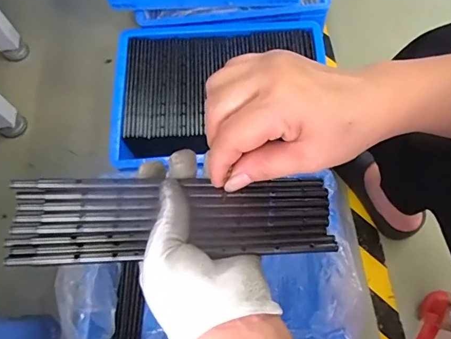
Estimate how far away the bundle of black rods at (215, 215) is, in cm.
30.7
